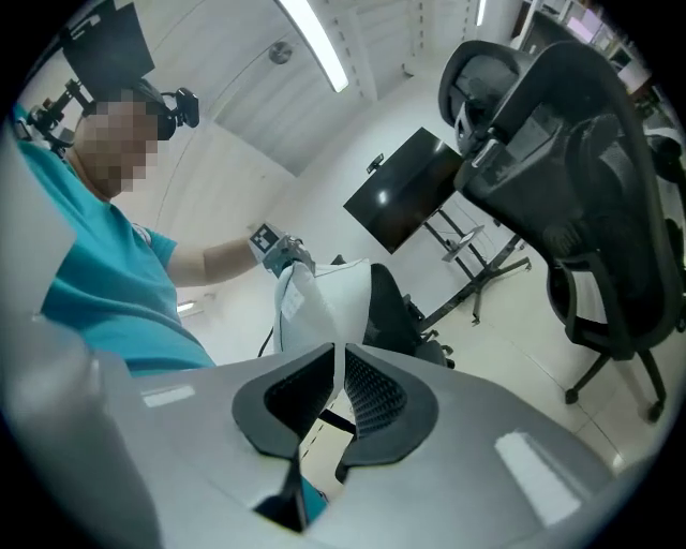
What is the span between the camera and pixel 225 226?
212.9 cm

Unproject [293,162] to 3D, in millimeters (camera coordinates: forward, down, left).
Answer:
(2064, -1599, 724)

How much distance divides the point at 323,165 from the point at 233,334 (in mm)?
3614

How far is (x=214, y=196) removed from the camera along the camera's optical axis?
1623 millimetres

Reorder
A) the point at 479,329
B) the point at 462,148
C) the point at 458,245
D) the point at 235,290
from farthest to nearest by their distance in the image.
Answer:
1. the point at 235,290
2. the point at 458,245
3. the point at 479,329
4. the point at 462,148

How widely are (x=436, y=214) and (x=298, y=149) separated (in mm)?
2024

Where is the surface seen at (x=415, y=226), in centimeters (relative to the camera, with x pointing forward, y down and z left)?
(140.8, -41.5, -68.1)

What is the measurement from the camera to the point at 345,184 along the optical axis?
1972mm

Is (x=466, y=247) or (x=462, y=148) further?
(x=466, y=247)

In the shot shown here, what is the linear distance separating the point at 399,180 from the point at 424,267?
99.5 centimetres

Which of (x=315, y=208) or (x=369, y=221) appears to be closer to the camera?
(x=369, y=221)

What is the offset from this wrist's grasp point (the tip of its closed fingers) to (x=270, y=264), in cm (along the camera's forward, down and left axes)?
(28.3, -7.0, 17.5)

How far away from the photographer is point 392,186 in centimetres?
143.5

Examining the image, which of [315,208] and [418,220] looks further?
[315,208]

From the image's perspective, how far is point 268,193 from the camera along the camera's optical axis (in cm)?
224.1

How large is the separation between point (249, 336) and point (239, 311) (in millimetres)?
516

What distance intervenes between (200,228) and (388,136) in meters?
2.839

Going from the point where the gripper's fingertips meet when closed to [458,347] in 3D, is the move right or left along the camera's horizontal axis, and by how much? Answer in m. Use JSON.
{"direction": "right", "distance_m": 0.994}

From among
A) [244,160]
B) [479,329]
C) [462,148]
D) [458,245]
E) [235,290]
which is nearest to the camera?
[462,148]

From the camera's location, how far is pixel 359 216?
156.8 cm

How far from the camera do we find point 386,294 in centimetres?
62.2

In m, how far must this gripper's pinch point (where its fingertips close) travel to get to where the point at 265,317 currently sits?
2.915

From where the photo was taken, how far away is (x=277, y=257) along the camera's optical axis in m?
0.378

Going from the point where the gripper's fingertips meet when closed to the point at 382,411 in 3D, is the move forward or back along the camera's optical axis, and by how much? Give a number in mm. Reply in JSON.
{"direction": "back", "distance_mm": 44}

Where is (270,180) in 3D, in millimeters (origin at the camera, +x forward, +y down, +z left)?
(2080, -1328, 1052)

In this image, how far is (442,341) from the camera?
1398 mm

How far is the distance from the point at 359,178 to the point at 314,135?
0.958 meters
